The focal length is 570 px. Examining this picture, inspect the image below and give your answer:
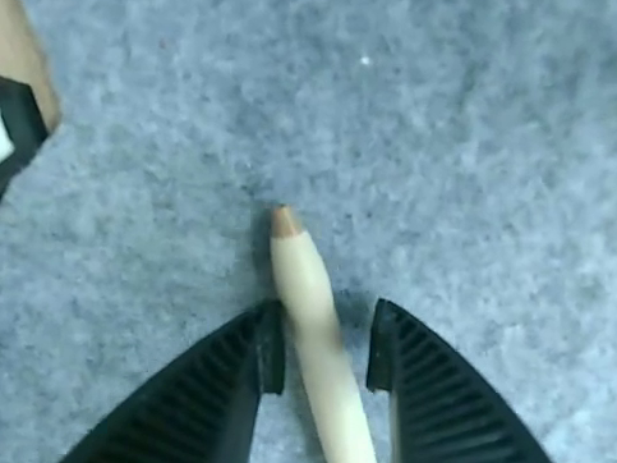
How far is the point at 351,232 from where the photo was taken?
11.8 centimetres

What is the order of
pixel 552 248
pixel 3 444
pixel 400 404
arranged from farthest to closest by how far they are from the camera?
pixel 3 444, pixel 552 248, pixel 400 404

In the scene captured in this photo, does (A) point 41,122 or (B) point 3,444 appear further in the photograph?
(B) point 3,444

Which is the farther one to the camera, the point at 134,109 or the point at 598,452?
the point at 598,452

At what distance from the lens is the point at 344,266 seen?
0.397ft

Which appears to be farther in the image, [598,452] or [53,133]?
[598,452]

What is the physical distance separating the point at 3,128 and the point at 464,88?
0.087 metres

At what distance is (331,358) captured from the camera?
11.7cm

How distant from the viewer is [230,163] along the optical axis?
0.375 feet

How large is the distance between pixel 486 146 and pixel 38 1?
8.7 cm

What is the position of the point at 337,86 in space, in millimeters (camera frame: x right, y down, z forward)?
(6, -28, 108)

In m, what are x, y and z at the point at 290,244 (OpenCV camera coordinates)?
(-0.003, 0.003, 0.113)

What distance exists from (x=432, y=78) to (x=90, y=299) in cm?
8.5

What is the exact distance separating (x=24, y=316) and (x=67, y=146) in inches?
1.57

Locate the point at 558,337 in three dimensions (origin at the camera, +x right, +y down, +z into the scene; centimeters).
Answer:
(5.5, 2.3, 12.5)

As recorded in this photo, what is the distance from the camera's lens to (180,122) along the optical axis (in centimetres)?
11.2

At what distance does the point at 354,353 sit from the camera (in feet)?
0.411

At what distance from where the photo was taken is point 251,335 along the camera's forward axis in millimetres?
110

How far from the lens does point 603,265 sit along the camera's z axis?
0.119 meters

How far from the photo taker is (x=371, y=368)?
115 mm

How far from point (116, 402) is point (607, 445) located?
11.4 cm

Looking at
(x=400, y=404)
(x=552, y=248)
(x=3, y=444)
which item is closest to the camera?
(x=400, y=404)
